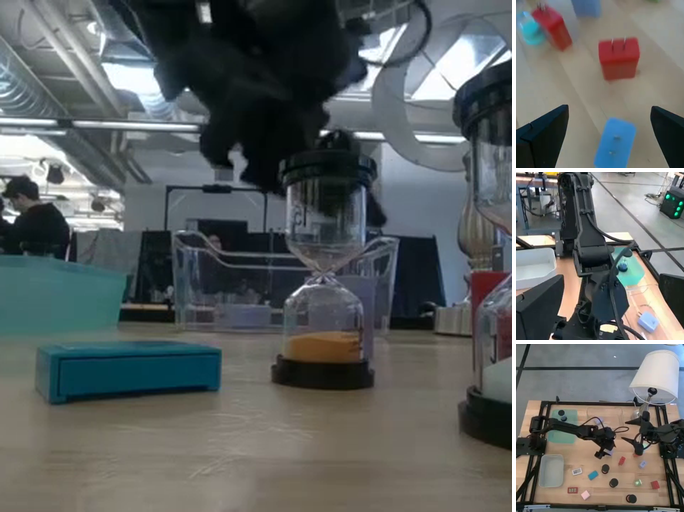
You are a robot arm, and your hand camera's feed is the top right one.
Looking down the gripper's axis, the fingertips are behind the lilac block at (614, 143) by 1.2cm.
